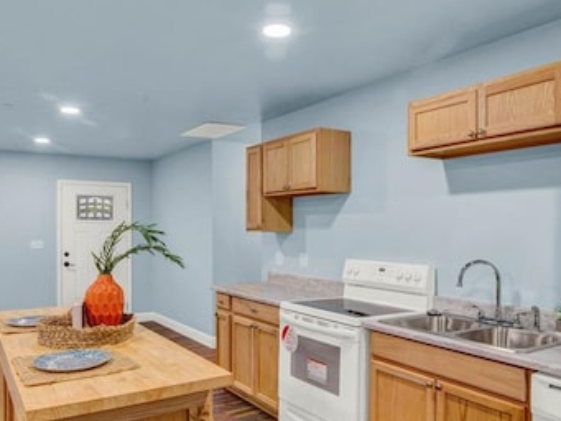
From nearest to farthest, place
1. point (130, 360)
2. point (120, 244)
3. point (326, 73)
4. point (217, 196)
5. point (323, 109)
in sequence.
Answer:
1. point (130, 360)
2. point (326, 73)
3. point (323, 109)
4. point (217, 196)
5. point (120, 244)

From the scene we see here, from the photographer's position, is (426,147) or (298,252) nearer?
(426,147)

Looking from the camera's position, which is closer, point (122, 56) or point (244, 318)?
point (122, 56)

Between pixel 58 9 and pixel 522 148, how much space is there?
2.42 metres

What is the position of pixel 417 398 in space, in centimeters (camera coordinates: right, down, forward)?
(66, 92, 239)

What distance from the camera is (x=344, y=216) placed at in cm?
379

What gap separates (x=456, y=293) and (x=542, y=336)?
25.3 inches

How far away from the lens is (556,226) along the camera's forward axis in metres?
2.50

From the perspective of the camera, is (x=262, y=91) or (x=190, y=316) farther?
(x=190, y=316)

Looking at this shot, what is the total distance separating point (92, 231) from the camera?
6906 millimetres

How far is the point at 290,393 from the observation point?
319 cm

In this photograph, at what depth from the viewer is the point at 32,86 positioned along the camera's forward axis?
361cm

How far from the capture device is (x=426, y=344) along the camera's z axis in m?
2.35

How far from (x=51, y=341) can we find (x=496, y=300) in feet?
7.24

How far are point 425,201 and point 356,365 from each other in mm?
1143

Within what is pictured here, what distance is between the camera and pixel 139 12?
2.45m

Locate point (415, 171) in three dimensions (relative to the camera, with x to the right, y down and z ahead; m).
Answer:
(0.87, -0.24, 3.25)

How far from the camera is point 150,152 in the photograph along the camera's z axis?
657 centimetres

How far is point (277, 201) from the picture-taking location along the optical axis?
4.29m

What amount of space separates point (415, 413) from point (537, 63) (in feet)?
6.16

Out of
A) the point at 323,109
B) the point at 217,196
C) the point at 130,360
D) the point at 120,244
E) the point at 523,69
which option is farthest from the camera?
the point at 120,244

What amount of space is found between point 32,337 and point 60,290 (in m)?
4.99

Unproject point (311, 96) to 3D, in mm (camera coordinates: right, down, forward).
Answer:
(238, -876, 3916)
